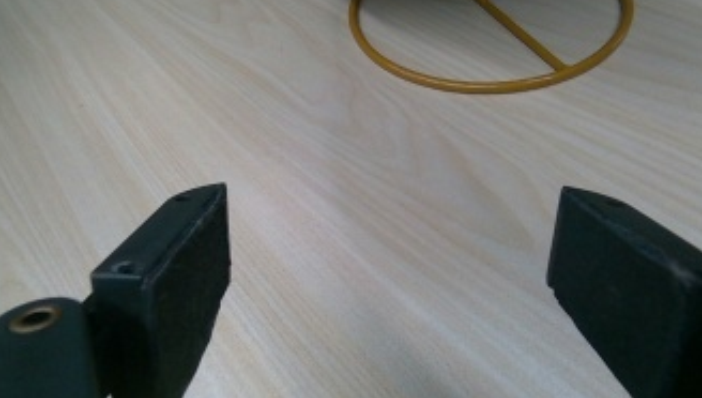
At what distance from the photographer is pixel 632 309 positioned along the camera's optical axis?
0.07m

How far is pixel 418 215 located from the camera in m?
0.20

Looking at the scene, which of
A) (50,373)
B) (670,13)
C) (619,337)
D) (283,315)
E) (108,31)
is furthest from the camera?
(108,31)

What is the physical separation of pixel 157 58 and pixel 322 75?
0.362ft

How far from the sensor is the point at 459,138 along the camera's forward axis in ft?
0.71

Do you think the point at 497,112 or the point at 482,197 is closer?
the point at 482,197

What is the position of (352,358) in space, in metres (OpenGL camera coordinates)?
(0.000, -0.055, -0.165)

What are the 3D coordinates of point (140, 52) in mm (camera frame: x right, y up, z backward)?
(-134, 94, -290)

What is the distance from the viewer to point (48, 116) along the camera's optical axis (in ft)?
0.87

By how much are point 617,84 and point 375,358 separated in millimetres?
174

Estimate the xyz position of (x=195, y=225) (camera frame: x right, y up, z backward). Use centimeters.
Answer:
(-2.7, -0.5, -8.1)

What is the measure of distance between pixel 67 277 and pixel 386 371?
5.56 inches

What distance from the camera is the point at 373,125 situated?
0.745ft

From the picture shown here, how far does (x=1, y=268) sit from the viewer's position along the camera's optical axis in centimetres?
20.5

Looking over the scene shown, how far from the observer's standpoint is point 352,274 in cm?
18.3

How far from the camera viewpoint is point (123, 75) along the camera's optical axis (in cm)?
27.8

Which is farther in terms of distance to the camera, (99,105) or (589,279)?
(99,105)

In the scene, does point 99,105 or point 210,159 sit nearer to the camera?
point 210,159

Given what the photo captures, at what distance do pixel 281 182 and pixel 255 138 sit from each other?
0.112 ft

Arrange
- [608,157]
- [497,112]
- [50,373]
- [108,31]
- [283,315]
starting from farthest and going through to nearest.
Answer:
[108,31]
[497,112]
[608,157]
[283,315]
[50,373]

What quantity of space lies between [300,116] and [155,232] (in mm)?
168

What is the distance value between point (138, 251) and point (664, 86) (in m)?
0.24

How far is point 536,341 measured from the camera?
0.16 meters
